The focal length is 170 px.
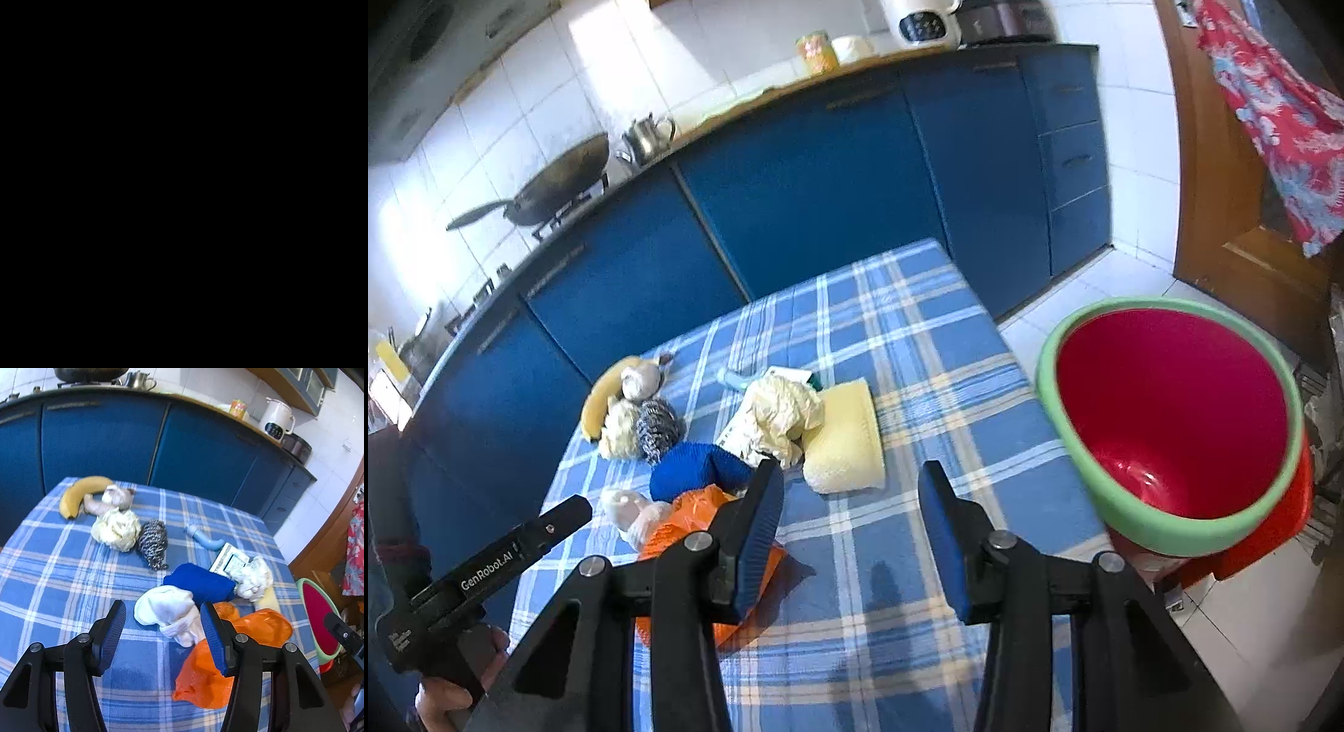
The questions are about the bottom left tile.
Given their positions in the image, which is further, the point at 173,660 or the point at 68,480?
the point at 68,480

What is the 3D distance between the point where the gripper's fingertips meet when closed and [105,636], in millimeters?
61

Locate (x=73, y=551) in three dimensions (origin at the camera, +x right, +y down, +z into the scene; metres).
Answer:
(-0.149, 0.000, 0.206)

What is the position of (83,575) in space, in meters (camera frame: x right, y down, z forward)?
(-0.121, 0.031, 0.188)

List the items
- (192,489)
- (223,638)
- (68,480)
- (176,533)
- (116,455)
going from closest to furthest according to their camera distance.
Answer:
1. (223,638)
2. (176,533)
3. (68,480)
4. (116,455)
5. (192,489)

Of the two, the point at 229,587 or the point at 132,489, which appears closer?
the point at 229,587

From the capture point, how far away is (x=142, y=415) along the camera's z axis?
394 mm

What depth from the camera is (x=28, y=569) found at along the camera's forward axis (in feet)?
0.521

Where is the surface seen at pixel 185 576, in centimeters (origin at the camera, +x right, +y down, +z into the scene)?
(0.5, 3.1, 19.9)

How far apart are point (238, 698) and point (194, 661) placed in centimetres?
10.1

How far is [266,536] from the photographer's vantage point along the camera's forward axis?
412mm

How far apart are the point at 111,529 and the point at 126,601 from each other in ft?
0.296

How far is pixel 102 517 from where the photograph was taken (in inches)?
8.60

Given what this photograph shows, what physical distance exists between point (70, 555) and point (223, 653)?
220mm

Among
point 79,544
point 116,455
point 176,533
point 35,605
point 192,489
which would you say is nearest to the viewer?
point 35,605

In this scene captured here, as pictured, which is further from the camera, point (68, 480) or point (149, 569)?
point (68, 480)

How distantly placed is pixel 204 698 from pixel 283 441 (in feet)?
4.865

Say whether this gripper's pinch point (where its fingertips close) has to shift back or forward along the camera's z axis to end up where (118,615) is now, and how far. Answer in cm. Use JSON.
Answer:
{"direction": "back", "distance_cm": 3.1}

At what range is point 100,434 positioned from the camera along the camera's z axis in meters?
0.389

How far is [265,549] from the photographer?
0.365 meters

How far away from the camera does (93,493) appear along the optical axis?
294 mm

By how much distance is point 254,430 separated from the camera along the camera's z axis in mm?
556

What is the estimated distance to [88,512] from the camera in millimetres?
263

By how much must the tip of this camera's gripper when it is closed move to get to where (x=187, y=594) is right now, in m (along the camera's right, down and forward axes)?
(0.019, -0.003, 0.019)

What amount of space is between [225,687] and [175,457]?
637mm

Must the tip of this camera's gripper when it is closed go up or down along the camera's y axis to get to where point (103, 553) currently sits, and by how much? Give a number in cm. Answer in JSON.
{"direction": "up", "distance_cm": 3.8}

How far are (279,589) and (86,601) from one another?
32.0cm
